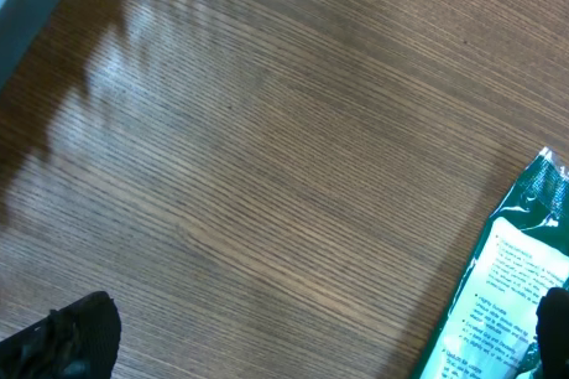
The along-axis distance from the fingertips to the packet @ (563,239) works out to 5 inches.
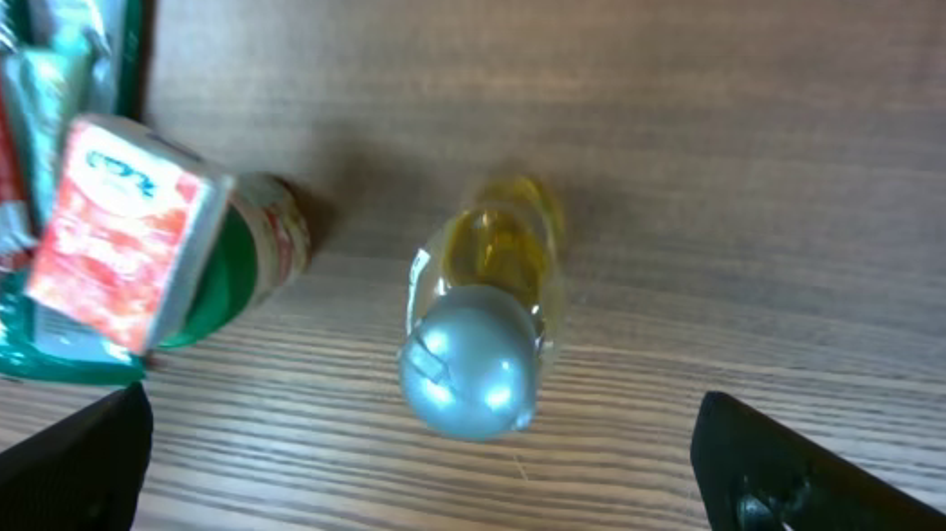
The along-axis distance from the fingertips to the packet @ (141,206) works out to 4 inches.
